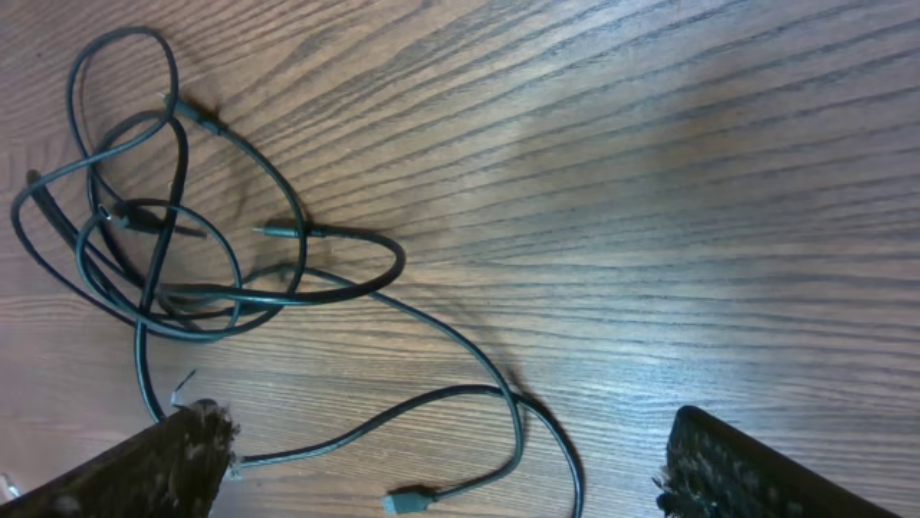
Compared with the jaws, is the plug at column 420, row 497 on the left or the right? Left
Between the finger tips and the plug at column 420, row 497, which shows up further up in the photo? The finger tips
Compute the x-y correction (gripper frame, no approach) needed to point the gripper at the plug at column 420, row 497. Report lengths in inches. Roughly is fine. 1 in to the left, 8 in down
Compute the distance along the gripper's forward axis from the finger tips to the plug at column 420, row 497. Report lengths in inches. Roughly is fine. 6 in
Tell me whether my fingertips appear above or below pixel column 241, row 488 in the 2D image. Above
